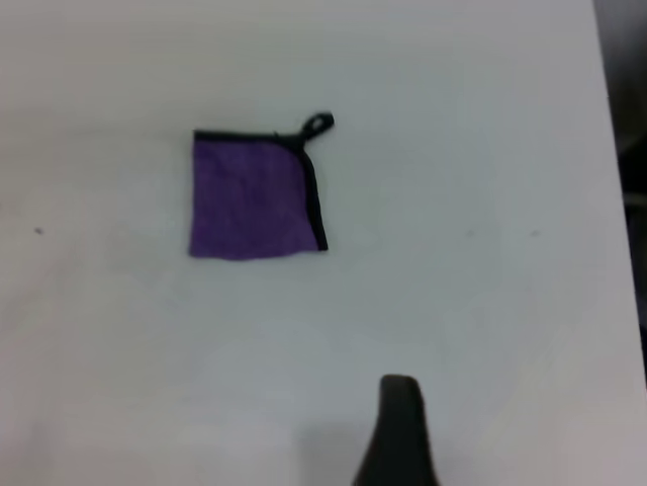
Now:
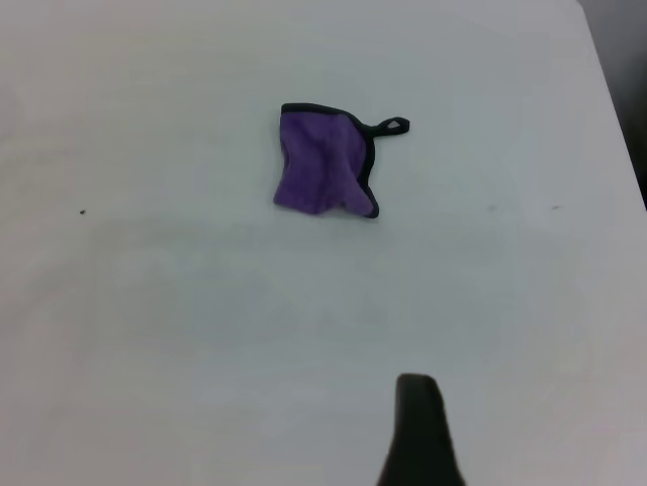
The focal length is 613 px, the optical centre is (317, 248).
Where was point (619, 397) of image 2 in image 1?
[575, 441]
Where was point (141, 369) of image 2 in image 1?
[109, 411]
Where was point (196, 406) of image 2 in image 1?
[166, 450]
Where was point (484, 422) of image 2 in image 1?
[445, 466]
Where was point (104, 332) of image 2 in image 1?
[70, 371]
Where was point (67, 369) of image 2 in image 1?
[34, 410]
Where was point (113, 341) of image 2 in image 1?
[80, 381]
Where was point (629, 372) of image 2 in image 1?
[588, 415]
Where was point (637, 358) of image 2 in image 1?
[597, 401]
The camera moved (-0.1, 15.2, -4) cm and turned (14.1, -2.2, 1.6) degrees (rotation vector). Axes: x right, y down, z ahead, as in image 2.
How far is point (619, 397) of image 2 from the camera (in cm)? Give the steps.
Match in image 1: (575, 441)
Lens distortion: small
Without the rotation = (575, 441) rotated by (-14.1, 2.2, -1.6) degrees = (645, 621)
Disparity in y = 621 - 397 = 224 px
Pixels from centre = 621 - 248 = 373 px
Depth = (focal length · move down - pixels from centre · move ahead) / disparity = (613 · 15.2 - 373 · (-4)) / 224 = (9317.6 - (-1492)) / 224 = 10809.6 / 224 = 48.3 cm
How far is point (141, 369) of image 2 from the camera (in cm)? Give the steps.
Match in image 1: (109, 411)
Lens distortion: small
Without the rotation = (109, 411) rotated by (-14.1, 2.2, -1.6) degrees = (122, 590)
Disparity in y = 590 - 369 = 221 px
Pixels from centre = 590 - 248 = 342 px
Depth = (focal length · move down - pixels from centre · move ahead) / disparity = (613 · 15.2 - 342 · (-4)) / 221 = (9317.6 - (-1368)) / 221 = 10685.6 / 221 = 48.4 cm
